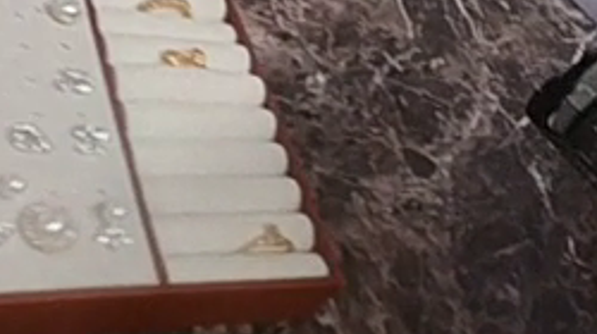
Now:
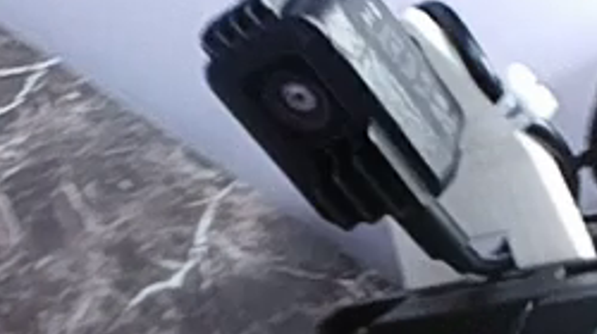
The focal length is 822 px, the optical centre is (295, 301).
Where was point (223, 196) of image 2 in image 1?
[590, 40]
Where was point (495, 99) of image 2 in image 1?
moved
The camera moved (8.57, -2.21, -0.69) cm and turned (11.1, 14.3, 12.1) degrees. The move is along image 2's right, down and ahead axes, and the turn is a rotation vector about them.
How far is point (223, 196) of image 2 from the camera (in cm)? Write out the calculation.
Same point in image 1: (590, 40)
Lens distortion: too large to triangulate
Depth ≈ 58.0 cm
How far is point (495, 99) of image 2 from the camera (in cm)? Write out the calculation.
Same point in image 1: it moved, so can't triangulate
Depth ≈ 16.7 cm
